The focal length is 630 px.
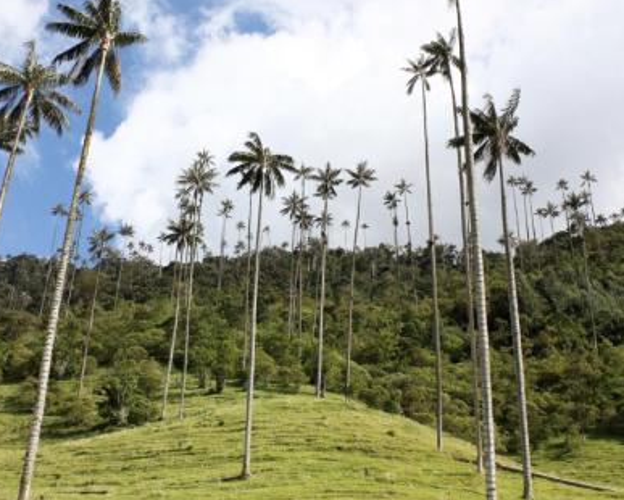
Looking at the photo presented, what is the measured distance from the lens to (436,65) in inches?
1855

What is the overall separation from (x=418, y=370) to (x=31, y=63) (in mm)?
57376

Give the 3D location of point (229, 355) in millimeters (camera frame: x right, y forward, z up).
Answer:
(-8672, 66489, -11014)

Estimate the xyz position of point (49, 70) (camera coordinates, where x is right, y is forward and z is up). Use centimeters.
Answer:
(-1443, 3350, 986)

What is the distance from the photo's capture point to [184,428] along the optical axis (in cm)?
5105

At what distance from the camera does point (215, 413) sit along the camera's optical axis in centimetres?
5499

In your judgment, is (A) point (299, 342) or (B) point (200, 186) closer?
(B) point (200, 186)

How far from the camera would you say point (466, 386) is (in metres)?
71.9

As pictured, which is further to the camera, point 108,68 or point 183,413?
point 183,413

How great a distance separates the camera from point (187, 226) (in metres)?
69.2

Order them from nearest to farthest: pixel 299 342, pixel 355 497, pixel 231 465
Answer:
1. pixel 355 497
2. pixel 231 465
3. pixel 299 342

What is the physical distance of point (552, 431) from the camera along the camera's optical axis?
199 ft

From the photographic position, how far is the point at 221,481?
36696mm

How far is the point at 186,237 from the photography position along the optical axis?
230 ft

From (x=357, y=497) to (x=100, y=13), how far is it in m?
26.5

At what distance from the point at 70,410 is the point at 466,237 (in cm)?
4220

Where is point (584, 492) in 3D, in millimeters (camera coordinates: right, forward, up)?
(15608, 38440, -13931)

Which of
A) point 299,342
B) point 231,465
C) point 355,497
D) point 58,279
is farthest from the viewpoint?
point 299,342

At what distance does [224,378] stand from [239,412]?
14.0 metres

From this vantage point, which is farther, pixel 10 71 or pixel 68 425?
pixel 68 425

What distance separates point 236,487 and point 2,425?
117 ft

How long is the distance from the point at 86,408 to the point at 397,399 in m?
30.5

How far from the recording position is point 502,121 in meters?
39.1
